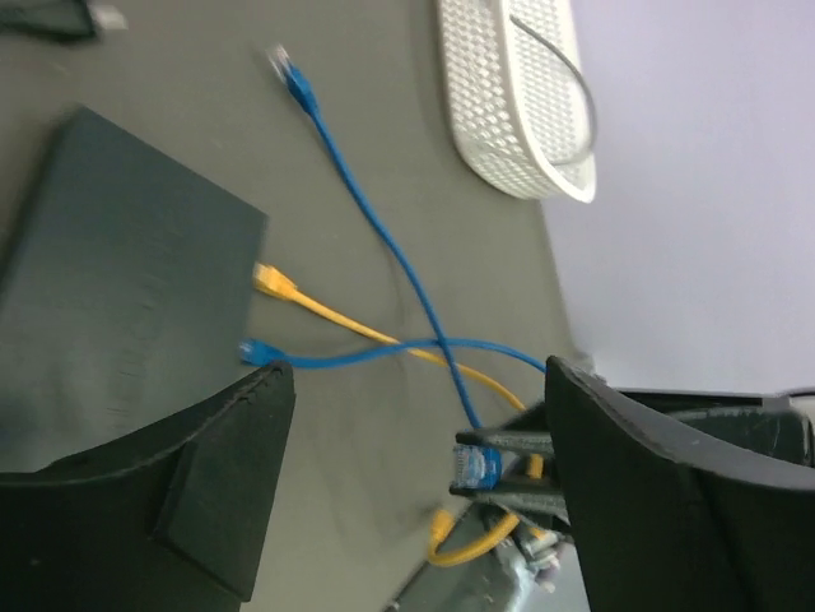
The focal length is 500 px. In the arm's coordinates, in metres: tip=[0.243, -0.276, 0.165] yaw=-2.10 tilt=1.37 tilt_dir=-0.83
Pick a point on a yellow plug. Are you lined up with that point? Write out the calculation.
Yellow plug: pixel (270, 281)
Where the gripper would land if lowered straight down: (160, 409)
Offset right in the image ≈ 0.041 m
Offset up in the image ≈ 0.074 m
Image right, in the arm's axes = (cos(yaw), sin(yaw)) = (cos(-2.10), sin(-2.10)) = (-0.505, -0.863)
Image up, in the arm's axes = (-sin(yaw), cos(yaw)) = (0.863, -0.505)
Move = offset right · image right + offset up · image up = 0.041 · (-0.505, -0.863) + 0.074 · (0.863, -0.505) = (0.043, -0.073) m
Target = tip + move = (0.243, -0.276) + (0.043, -0.073) = (0.286, -0.349) m
Distance to move = √(0.043² + (-0.073)²) = 0.085 m
Lined up (within 0.02 m)? 0.085 ≥ 0.02, so no
